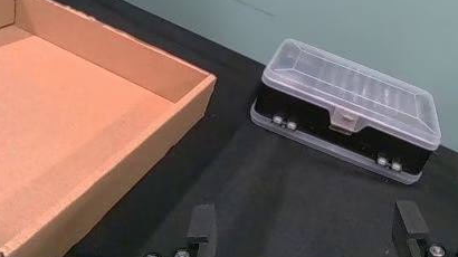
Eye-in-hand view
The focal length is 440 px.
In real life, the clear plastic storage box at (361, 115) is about 151 mm long.
